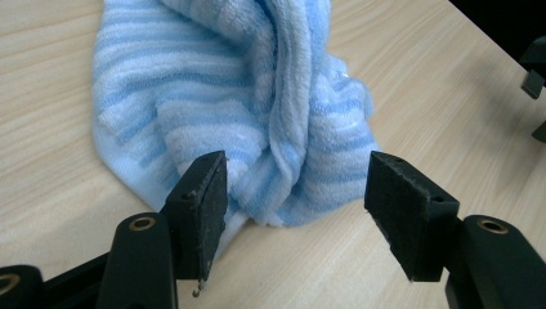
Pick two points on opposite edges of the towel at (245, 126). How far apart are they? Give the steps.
True span ≈ 14.2 cm
Edge pixels: (92, 126), (368, 126)
Apparent span = 368 - 92 = 276 px
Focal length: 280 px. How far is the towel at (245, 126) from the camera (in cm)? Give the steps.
Distance = focal length · true span / apparent span = 280 · 14.2 / 276 = 14.4 cm
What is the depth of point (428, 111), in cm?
25.2
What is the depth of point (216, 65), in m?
0.16
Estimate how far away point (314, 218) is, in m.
0.16
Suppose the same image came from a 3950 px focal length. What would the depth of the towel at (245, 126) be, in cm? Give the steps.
Distance = focal length · true span / apparent span = 3950 · 14.2 / 276 = 203.2 cm
